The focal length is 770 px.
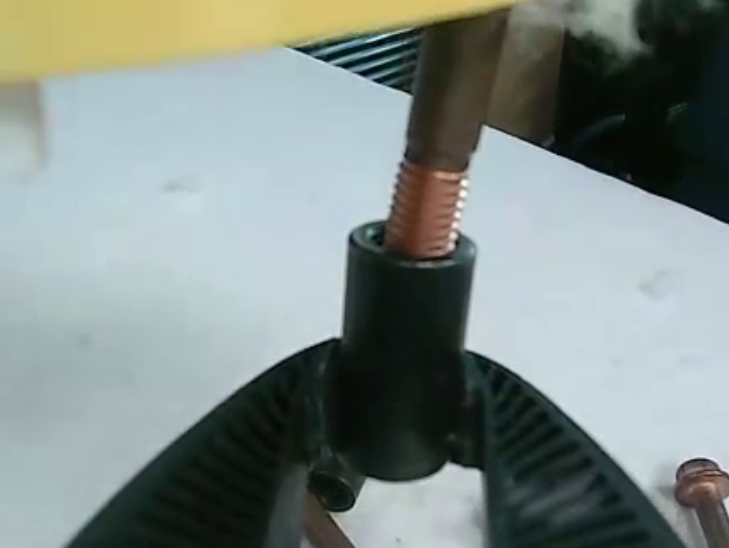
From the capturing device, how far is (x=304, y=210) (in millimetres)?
401

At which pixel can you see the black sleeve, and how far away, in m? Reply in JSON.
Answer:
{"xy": [402, 342], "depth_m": 0.114}

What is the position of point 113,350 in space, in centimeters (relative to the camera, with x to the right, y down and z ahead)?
(-9.5, 2.9, 30.4)

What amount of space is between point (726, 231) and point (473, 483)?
0.252 m

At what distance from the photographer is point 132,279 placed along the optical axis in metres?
0.341

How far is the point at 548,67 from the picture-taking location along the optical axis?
1413 mm

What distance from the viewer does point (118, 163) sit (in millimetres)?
425

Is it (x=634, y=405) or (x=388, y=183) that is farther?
(x=388, y=183)

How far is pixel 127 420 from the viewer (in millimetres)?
276

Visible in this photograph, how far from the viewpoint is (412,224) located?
0.364 feet

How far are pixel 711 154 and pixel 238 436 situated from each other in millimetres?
442

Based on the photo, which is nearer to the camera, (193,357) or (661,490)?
(661,490)

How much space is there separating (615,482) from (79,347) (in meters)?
0.252

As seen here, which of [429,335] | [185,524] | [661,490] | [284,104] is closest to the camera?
[185,524]

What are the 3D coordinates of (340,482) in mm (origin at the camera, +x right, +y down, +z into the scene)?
(-7, 64, 242)

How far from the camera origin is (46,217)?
37.5cm

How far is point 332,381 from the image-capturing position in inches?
4.77

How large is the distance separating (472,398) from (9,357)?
232mm
